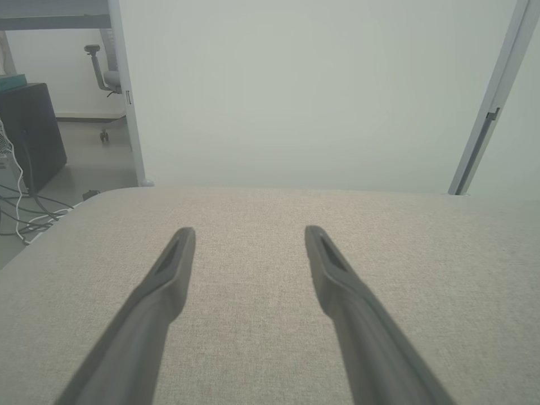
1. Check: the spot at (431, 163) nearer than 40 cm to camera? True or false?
False.
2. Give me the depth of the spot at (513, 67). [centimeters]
74.9 cm.
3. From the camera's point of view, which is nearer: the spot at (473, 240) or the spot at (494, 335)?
The spot at (494, 335).
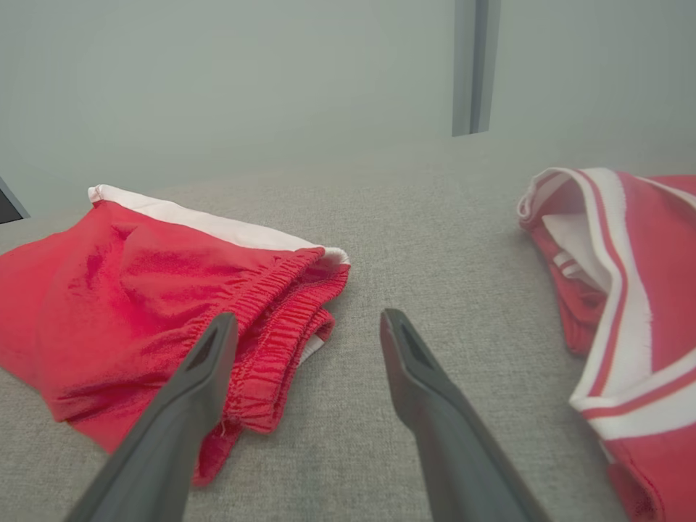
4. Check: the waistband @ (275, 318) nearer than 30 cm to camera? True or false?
True.
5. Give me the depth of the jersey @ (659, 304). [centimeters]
14.2 cm.
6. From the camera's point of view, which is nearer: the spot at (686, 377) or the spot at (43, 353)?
The spot at (686, 377).
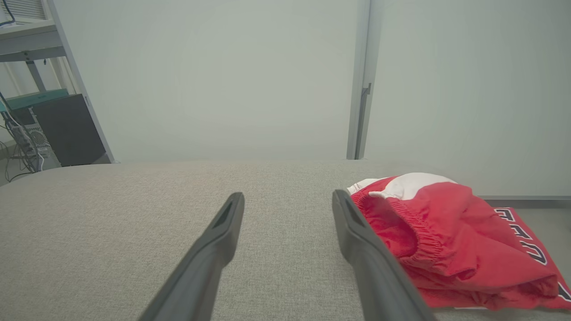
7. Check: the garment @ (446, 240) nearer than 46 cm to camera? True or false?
True.
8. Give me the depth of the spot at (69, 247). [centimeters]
31.0 cm.
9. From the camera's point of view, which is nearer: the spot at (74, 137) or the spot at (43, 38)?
The spot at (43, 38).
